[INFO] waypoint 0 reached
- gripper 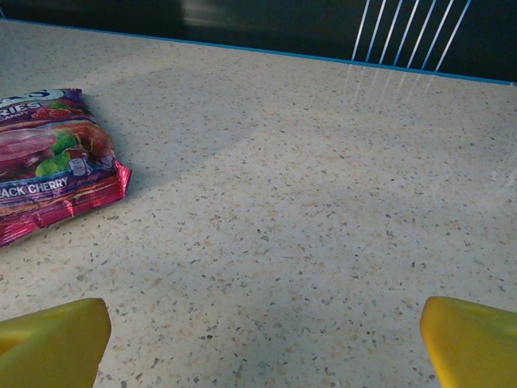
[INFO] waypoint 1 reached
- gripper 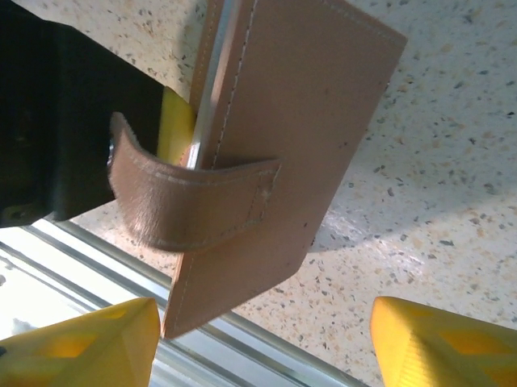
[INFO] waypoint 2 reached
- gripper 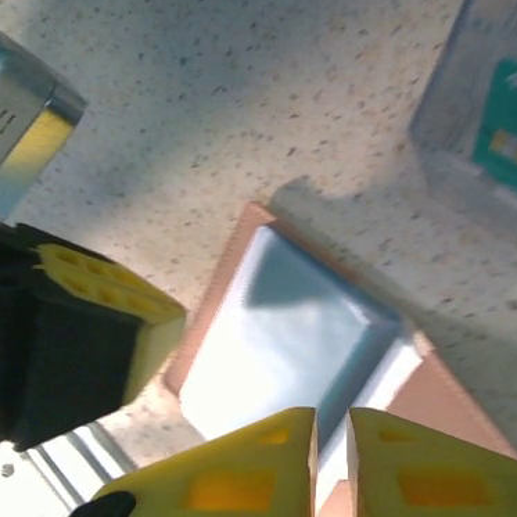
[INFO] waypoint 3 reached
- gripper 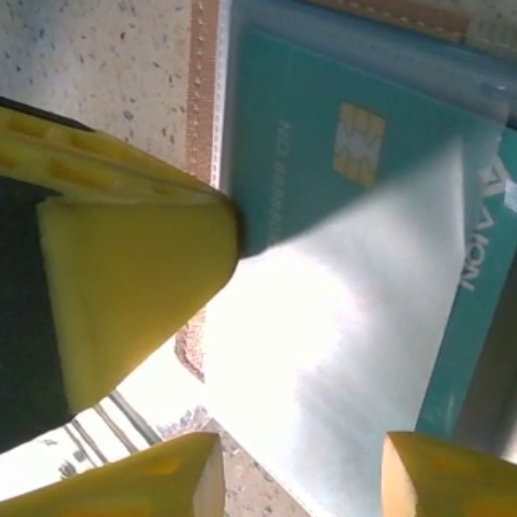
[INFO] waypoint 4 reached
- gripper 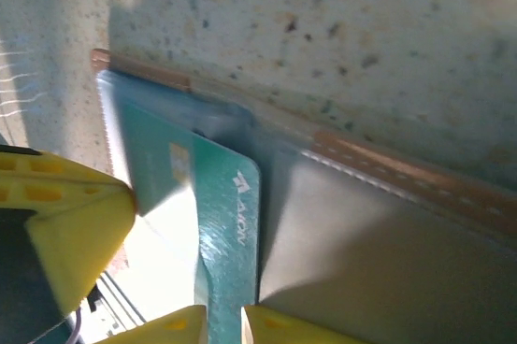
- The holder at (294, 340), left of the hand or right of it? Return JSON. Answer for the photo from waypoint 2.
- {"result": "left"}
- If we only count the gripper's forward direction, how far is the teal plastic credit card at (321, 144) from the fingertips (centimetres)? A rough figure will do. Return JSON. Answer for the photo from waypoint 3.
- {"result_cm": 2}
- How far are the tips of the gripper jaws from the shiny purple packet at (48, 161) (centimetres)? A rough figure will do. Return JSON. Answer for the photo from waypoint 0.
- {"result_cm": 17}
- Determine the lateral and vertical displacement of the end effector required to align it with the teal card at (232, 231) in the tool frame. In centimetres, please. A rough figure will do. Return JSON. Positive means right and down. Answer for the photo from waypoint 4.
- {"right_cm": 0, "down_cm": -2}
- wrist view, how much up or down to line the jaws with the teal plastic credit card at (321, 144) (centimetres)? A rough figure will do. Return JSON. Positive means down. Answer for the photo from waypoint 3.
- {"down_cm": -4}
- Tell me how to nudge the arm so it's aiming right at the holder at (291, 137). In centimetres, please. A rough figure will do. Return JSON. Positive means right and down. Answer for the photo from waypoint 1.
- {"right_cm": 1, "down_cm": -5}
